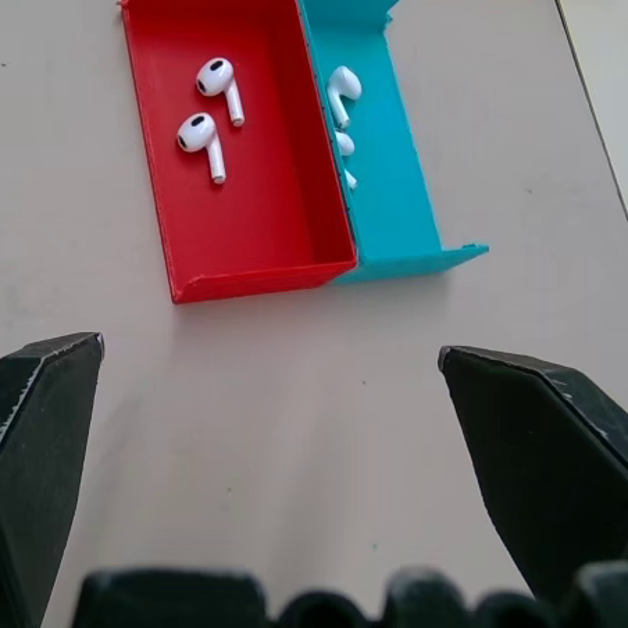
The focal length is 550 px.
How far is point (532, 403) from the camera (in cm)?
7.5
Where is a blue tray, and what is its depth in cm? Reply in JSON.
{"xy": [391, 210], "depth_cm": 26.7}
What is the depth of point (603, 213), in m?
0.334
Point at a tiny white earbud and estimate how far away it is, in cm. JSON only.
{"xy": [345, 85], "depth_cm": 27.0}
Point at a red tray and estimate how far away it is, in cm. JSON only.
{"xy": [267, 231], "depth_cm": 24.3}
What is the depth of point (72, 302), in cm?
21.1
